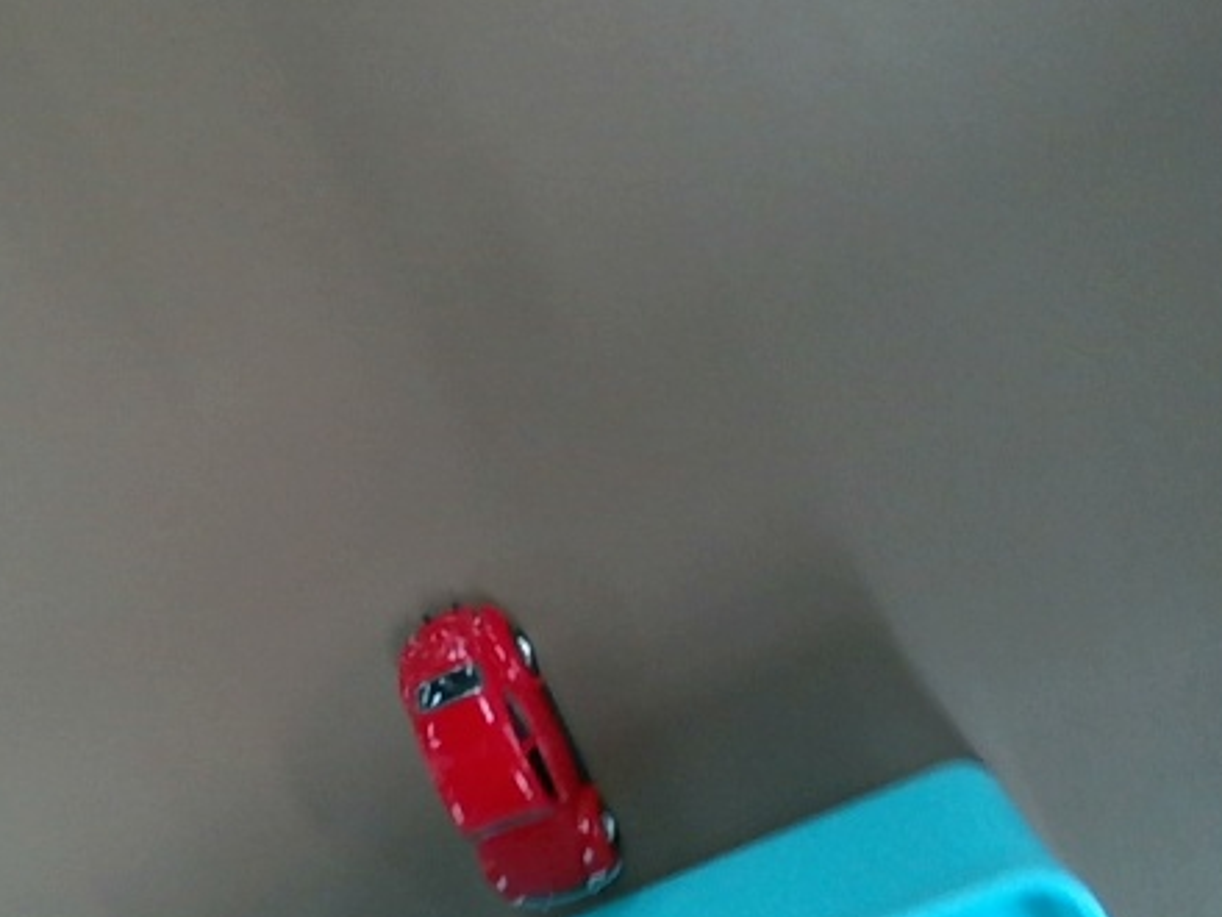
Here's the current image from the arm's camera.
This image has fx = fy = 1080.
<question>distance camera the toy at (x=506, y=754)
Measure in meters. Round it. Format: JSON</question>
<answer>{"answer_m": 0.32}</answer>
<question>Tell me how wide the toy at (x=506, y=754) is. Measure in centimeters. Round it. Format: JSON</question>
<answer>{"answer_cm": 4}</answer>
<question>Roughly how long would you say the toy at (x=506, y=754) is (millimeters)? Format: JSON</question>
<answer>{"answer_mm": 97}</answer>
